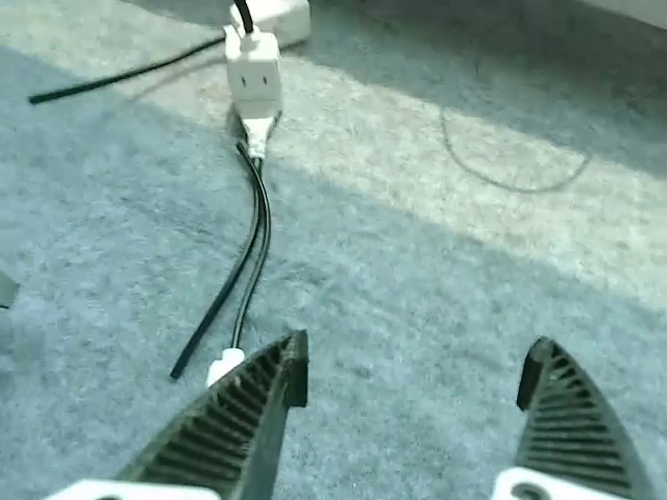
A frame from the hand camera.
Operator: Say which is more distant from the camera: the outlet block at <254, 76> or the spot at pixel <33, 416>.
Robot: The outlet block at <254, 76>, by depth.
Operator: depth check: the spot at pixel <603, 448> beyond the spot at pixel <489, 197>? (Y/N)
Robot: N.
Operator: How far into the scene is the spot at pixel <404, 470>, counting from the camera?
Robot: Approximately 21.1 cm.
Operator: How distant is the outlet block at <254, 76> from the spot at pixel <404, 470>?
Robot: 22.3 cm
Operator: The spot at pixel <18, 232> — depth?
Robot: It's roughly 25.0 cm from the lens.
